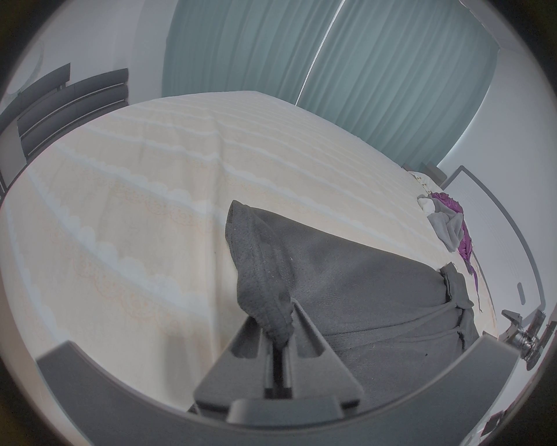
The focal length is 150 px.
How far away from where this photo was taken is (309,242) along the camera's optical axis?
0.434ft

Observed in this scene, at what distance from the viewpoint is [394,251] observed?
19.9 centimetres

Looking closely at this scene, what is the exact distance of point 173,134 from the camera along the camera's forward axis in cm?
19.4

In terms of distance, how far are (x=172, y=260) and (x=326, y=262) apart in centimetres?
12.4

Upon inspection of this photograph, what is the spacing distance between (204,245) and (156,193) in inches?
3.07

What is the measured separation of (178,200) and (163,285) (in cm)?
7.9

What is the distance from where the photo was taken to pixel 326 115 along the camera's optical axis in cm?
118.1

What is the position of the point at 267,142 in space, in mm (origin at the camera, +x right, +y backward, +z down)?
(-21, -271, -158)

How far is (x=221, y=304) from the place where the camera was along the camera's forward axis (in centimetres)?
9.0

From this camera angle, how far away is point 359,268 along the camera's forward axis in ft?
0.436

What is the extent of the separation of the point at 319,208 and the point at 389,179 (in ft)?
1.612

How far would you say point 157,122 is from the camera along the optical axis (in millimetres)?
208

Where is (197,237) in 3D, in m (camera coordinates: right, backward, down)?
(-0.065, -0.113, 0.011)

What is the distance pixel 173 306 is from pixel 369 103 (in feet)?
5.625

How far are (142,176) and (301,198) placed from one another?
0.193 meters

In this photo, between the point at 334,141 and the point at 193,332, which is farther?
the point at 334,141

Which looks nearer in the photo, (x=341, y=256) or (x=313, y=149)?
(x=341, y=256)

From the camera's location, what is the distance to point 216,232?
12.2 cm

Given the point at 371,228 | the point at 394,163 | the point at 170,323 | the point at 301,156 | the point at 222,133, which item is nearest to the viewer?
the point at 170,323

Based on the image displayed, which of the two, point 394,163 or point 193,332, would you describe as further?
point 394,163

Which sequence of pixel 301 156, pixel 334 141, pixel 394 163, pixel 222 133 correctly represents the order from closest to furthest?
pixel 222 133 → pixel 301 156 → pixel 334 141 → pixel 394 163

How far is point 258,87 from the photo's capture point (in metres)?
1.110

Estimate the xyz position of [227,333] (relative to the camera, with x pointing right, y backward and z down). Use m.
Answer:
(-0.032, -0.079, 0.070)
